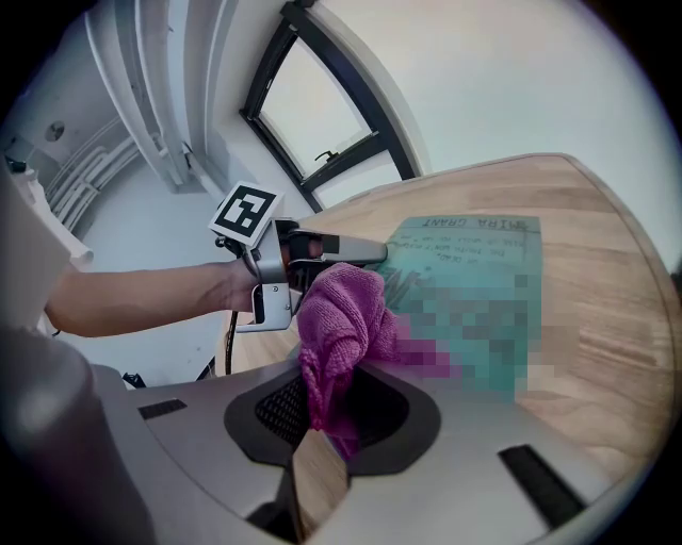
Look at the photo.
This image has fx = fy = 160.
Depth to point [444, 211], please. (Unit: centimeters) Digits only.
23.9

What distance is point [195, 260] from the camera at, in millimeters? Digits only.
1606

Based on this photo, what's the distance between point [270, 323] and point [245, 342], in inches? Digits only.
8.9

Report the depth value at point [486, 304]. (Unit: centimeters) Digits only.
8.7

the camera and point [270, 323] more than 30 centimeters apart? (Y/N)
N.

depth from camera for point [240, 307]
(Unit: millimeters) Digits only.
158

